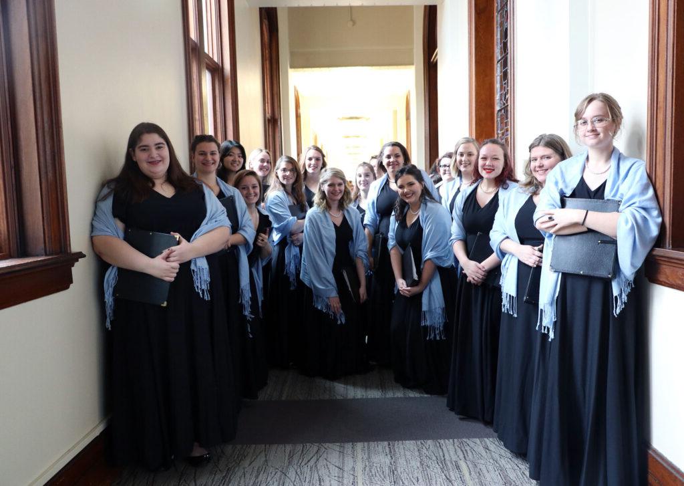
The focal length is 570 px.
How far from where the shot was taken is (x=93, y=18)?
7.95ft

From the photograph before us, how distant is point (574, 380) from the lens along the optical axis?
2.11 m

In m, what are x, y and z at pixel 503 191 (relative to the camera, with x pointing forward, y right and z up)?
(2.86, 0.81, 0.26)

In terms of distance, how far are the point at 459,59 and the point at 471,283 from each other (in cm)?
336

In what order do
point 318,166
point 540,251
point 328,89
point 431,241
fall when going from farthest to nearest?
1. point 328,89
2. point 318,166
3. point 431,241
4. point 540,251

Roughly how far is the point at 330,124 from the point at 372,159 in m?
14.8

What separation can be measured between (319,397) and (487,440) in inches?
42.0

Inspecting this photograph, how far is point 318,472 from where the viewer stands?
8.14ft

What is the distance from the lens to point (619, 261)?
1961 millimetres

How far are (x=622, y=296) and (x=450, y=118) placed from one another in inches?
172

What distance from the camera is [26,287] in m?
1.87

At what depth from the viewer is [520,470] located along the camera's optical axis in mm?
2445

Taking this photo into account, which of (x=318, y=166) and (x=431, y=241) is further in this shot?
(x=318, y=166)

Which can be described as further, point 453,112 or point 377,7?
point 377,7

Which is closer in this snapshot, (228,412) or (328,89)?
(228,412)

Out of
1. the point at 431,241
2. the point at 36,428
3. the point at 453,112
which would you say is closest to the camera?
the point at 36,428

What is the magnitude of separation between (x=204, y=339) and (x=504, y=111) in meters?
3.13

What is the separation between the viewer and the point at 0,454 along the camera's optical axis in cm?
173

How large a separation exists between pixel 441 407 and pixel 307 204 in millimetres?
1752

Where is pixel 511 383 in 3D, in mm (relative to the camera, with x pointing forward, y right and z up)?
(2562, 762, -631)

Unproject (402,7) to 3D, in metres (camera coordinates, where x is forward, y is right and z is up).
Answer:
(9.80, 1.04, 4.06)

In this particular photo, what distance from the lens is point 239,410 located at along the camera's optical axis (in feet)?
10.4

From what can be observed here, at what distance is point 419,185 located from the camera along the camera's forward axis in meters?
3.46
